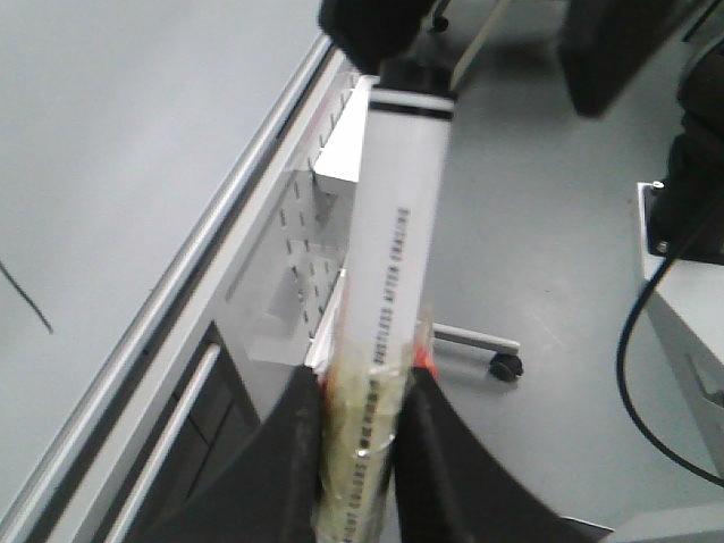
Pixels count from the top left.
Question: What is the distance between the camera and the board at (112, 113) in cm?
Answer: 27.5 centimetres

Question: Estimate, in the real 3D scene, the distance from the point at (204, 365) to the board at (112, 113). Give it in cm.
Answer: 21.6 centimetres

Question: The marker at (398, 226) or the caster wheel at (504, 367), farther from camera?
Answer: the caster wheel

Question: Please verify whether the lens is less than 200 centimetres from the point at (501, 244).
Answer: yes

